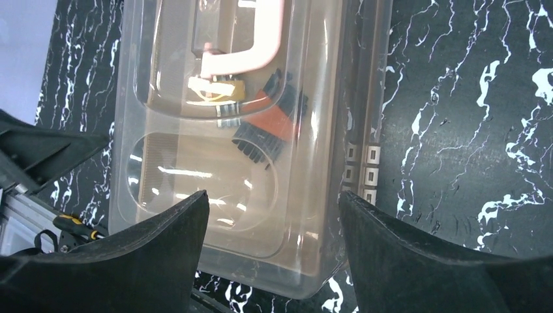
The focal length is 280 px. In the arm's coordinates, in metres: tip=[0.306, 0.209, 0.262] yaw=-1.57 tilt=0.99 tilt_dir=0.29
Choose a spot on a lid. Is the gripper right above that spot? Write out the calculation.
Lid: pixel (231, 127)
Going straight down, the gripper lands at: (342, 182)
Offset right in the picture ~ -0.040 m
Offset up in the picture ~ 0.043 m
Picture right, in the arm's axes = (cos(yaw), sin(yaw)) = (cos(-1.57), sin(-1.57)) = (0.001, -1.000)
Picture up, in the arm's axes = (-sin(yaw), cos(yaw)) = (1.000, 0.001)
Move = offset right * picture right + offset up * picture up = -0.040 * (0.001, -1.000) + 0.043 * (1.000, 0.001) = (0.043, 0.040) m
New position = tip + move = (0.306, 0.209) + (0.043, 0.040) = (0.349, 0.249) m
Distance to move = sqrt(0.043**2 + 0.040**2) = 0.059 m
Lined up (within 0.02 m)? 0.059 >= 0.02, so no
